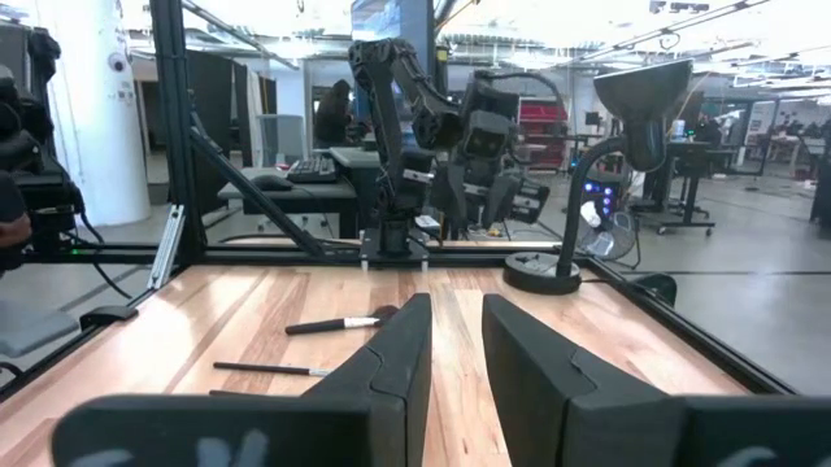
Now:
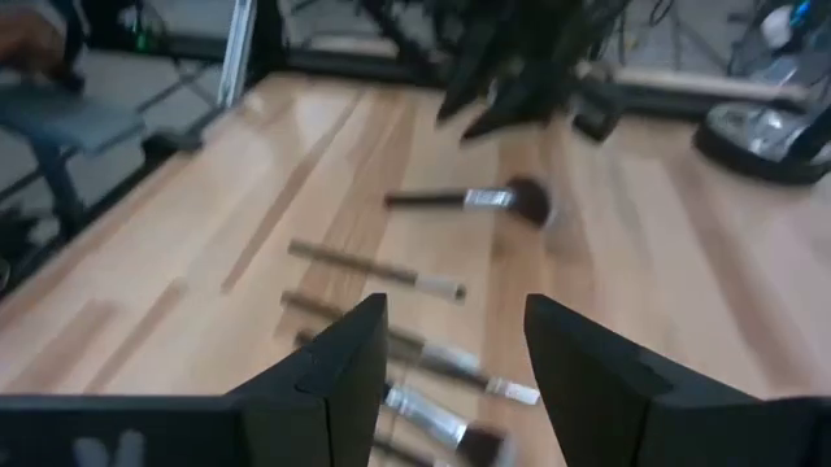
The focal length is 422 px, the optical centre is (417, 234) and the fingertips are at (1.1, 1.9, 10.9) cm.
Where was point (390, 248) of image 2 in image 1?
[290, 358]
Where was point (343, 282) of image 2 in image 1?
[256, 380]
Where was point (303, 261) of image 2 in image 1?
[224, 373]
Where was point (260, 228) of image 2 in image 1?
[187, 361]
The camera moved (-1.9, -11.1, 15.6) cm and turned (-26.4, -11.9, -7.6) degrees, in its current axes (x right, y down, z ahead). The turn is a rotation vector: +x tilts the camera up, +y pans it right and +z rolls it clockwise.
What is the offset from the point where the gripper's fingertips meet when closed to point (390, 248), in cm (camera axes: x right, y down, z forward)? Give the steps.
Match in image 1: (290, 358)
Lens distortion: small
Corrected for the turn = (290, 358) rotated by (26.4, 11.9, 7.6) degrees = (382, 147)
Disparity in y = 147 - 248 = -101 px
Pixels from centre = 147 - 234 = -87 px
Depth = (focal length * move down - pixels from centre * move ahead) / disparity = (422 * (-11.1) - (-87) * 15.6) / (-101) = (-4684.2 - (-1357.2)) / (-101) = -3327 / (-101) = 32.9 cm
Right of the camera = (x - centre x) * depth / focal length = (390 - 417) * 32.9 / 422 = -2.1 cm
Down from the camera = (y - centre y) * depth / focal length = (248 - 234) * 32.9 / 422 = 1.1 cm
Offset = (right, down, depth) - fingertips = (-2.1, 1.1, 32.9) - (1.1, 1.9, 10.9) = (-3.2, -0.8, 22.0) cm
Is that point where the fingertips would close? no
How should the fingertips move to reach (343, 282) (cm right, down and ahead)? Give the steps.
Match in image 1: (256, 380)
Lens distortion: small
Corrected for the turn = (256, 380) rotated by (26.4, 11.9, 7.6) degrees = (352, 163)
Disparity in y = 163 - 282 = -119 px
Pixels from centre = 163 - 234 = -71 px
Depth = (focal length * move down - pixels from centre * move ahead) / disparity = (422 * (-11.1) - (-71) * 15.6) / (-119) = (-4684.2 - (-1107.6)) / (-119) = -3576.6 / (-119) = 30.1 cm
Right of the camera = (x - centre x) * depth / focal length = (343 - 417) * 30.1 / 422 = -5.3 cm
Down from the camera = (y - centre y) * depth / focal length = (282 - 234) * 30.1 / 422 = 3.4 cm
Offset = (right, down, depth) - fingertips = (-5.3, 3.4, 30.1) - (1.1, 1.9, 10.9) = (-6.4, 1.5, 19.2) cm
Is that point where the fingertips would close? no
